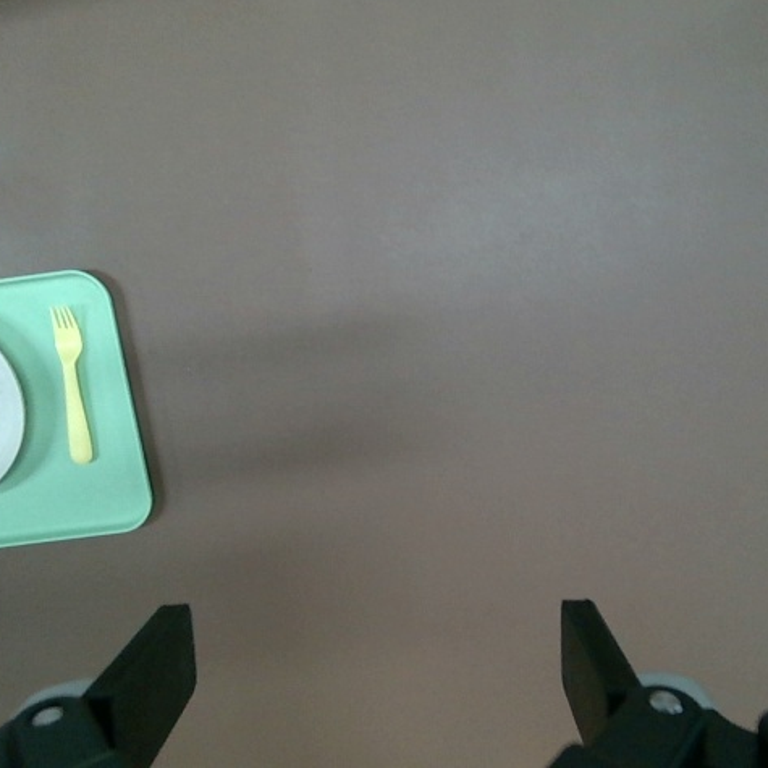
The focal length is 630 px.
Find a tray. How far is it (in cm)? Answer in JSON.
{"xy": [50, 500], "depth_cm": 63.6}
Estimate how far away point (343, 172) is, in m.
0.587
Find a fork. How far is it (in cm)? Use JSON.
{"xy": [65, 327], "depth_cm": 60.5}
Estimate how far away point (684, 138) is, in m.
0.584
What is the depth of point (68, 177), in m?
0.585
